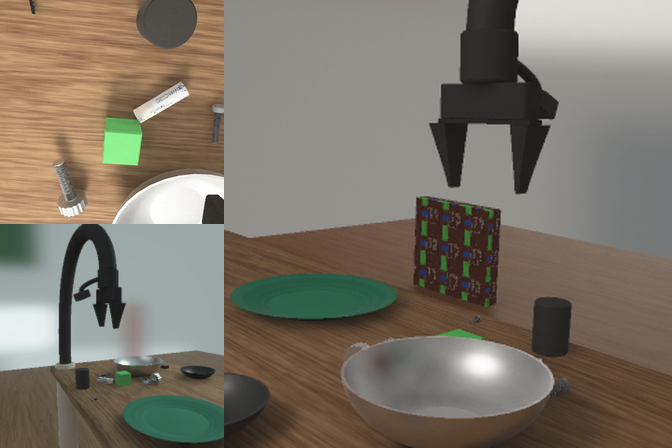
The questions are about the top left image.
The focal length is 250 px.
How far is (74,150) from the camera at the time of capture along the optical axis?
1.083 feet

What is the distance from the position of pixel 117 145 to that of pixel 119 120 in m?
0.038

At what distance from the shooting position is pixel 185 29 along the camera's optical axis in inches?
8.49

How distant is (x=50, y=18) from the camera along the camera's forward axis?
10.70 inches

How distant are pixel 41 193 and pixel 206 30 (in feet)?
0.982

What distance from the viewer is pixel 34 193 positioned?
0.355 m

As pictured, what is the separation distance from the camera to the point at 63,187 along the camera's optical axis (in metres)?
0.320

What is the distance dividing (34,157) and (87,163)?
70 millimetres

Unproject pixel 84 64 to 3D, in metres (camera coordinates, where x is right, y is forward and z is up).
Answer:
(-0.031, 0.290, 0.054)

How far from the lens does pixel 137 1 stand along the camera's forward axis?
0.874 feet

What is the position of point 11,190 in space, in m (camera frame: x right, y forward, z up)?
(-0.141, 0.353, -0.110)

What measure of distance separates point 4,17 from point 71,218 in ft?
0.926

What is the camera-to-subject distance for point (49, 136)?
0.323 meters

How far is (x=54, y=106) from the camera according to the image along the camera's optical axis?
1.011 ft

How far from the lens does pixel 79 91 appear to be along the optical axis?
30.1cm

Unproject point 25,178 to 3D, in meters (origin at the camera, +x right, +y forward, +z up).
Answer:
(-0.118, 0.346, -0.091)
